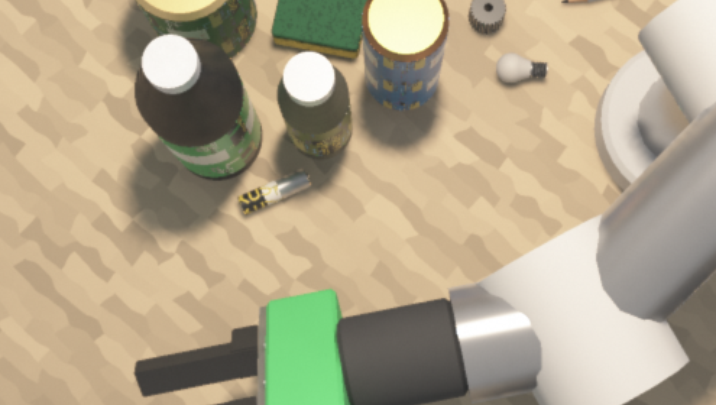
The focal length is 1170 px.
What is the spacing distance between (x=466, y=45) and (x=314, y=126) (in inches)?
6.53

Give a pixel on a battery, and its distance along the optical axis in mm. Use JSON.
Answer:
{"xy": [274, 191], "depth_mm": 810}

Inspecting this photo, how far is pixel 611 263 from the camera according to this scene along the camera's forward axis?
2.074ft

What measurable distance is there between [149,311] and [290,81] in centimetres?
21.7

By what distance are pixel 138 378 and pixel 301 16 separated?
0.916 feet

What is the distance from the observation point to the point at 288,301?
27.98 inches

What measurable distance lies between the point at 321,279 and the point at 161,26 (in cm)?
20.4

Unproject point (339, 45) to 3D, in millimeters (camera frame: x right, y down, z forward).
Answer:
(-13, -110, 815)

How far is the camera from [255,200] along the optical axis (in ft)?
2.654

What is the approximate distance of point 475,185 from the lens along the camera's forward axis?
822mm

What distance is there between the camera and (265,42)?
0.841m

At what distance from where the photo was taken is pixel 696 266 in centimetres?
62.4

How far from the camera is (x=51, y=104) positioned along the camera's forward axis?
2.746 feet

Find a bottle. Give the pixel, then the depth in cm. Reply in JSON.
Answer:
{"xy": [316, 106], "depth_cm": 70.8}

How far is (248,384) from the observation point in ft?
2.636

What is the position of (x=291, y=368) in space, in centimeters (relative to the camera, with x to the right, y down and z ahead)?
(-3.7, 9.2, 65.6)
